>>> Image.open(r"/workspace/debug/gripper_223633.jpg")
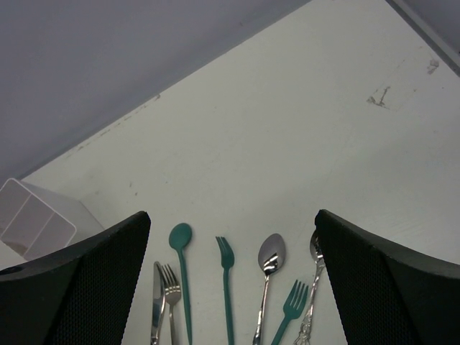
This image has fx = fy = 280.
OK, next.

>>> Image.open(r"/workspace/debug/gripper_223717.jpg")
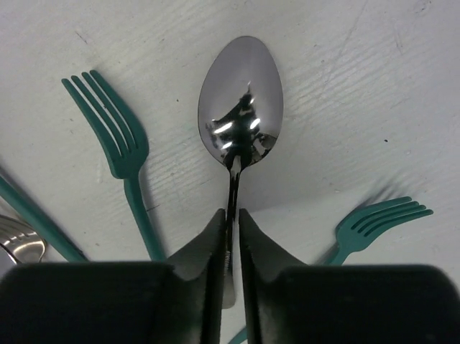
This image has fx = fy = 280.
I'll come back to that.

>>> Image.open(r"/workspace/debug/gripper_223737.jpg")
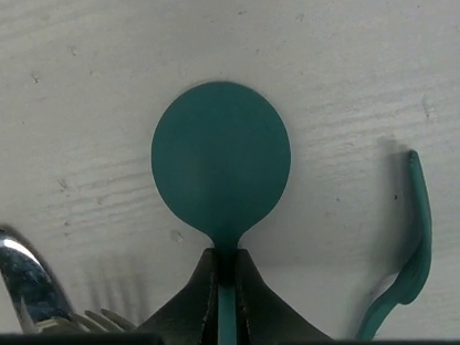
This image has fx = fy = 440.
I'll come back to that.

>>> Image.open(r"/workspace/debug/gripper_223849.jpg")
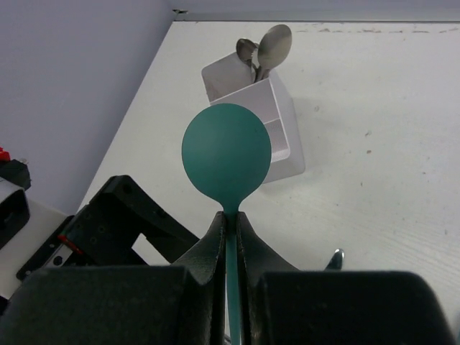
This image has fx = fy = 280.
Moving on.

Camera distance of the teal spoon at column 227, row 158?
~13 centimetres
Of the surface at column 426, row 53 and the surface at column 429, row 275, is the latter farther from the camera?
nope
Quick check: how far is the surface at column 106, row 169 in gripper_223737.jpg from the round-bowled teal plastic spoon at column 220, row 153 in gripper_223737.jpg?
~4 centimetres
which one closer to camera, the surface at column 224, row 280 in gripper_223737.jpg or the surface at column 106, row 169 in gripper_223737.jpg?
the surface at column 224, row 280 in gripper_223737.jpg
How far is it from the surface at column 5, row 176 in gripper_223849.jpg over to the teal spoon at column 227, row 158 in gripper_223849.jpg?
~12 centimetres
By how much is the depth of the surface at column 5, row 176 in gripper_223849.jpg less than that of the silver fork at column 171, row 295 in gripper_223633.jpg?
27 centimetres
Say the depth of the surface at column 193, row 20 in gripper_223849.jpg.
~68 centimetres
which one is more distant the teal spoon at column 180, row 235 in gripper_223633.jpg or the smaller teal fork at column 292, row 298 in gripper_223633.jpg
the teal spoon
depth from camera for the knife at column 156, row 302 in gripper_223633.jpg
~43 centimetres
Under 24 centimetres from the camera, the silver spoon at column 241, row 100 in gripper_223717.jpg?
yep
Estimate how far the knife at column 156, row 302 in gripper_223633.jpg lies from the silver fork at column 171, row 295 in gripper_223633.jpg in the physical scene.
~3 centimetres
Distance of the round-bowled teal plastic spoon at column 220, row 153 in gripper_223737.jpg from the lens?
~13 centimetres
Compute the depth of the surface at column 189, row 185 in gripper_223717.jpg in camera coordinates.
~15 centimetres
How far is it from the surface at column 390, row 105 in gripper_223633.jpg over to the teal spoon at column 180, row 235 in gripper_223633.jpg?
~37 centimetres
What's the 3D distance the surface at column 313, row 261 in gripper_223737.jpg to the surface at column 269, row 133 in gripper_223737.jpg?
~5 centimetres
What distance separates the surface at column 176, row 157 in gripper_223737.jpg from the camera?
~13 centimetres
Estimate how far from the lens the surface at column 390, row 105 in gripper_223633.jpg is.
~39 centimetres
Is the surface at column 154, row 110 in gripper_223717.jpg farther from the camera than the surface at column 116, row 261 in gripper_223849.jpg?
nope
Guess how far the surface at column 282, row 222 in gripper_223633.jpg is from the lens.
~40 centimetres
